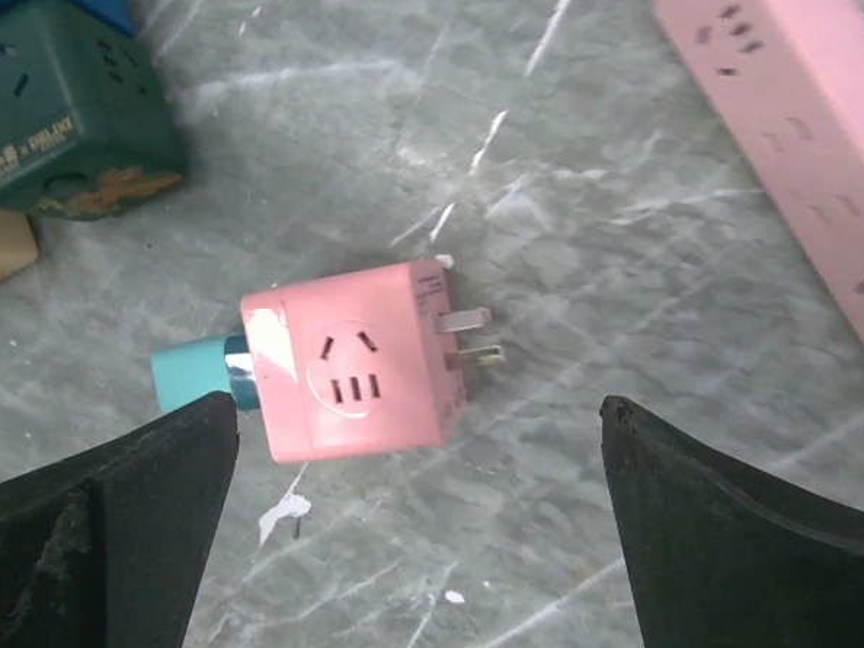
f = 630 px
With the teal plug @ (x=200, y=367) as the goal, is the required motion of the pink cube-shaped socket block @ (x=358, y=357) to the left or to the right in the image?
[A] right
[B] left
B
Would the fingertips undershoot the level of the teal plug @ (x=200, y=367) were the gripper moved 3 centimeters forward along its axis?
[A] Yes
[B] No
A
